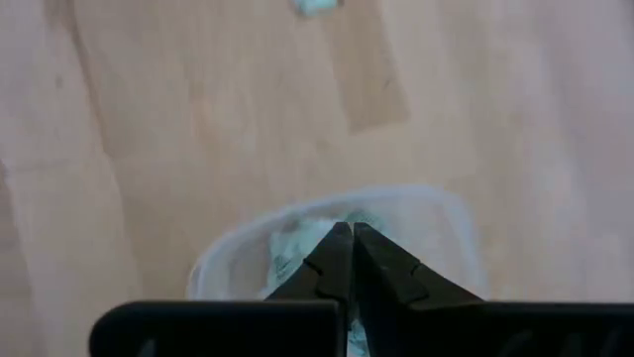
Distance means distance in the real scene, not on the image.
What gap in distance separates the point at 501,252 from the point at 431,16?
0.605ft

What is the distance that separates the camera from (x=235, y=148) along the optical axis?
0.621ft

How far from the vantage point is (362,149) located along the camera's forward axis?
0.696 ft

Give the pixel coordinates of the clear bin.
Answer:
[437, 214]

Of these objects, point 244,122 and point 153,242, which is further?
point 244,122

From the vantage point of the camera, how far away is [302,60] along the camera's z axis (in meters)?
0.207

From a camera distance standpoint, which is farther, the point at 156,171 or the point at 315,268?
the point at 156,171

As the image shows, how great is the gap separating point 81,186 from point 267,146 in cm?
10.0

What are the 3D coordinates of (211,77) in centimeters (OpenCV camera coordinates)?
(-6.4, -6.1, 19.0)

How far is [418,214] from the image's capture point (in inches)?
8.61

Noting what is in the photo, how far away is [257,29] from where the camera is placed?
20.1 centimetres

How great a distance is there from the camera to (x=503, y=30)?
0.853 feet

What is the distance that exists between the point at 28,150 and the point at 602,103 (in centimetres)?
42.3

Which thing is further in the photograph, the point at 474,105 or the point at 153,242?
the point at 474,105

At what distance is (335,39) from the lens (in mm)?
216

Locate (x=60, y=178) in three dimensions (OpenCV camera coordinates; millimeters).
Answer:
(-132, -1, 163)

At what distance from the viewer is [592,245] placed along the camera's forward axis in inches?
10.28

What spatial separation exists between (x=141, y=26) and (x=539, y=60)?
30.1cm
